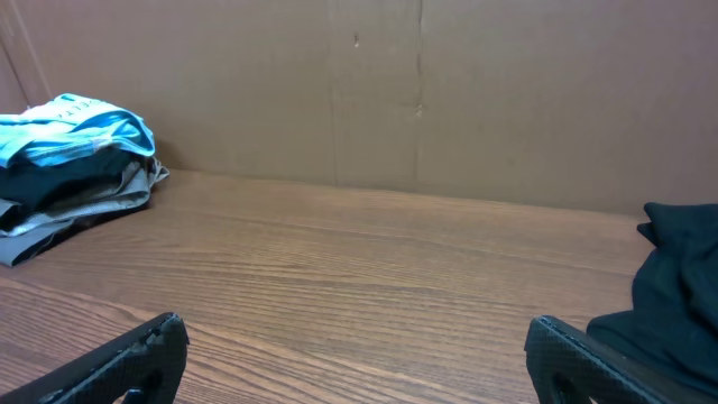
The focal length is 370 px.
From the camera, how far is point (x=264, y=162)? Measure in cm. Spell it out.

seventy-two centimetres

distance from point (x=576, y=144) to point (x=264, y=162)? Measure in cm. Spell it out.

fifty-four centimetres

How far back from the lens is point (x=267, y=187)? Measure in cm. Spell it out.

sixty-eight centimetres

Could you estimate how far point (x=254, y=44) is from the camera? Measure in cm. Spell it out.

sixty-two centimetres

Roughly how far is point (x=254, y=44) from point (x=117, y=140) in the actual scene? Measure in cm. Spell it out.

twenty-seven centimetres

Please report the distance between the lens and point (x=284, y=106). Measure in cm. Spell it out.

sixty-five centimetres

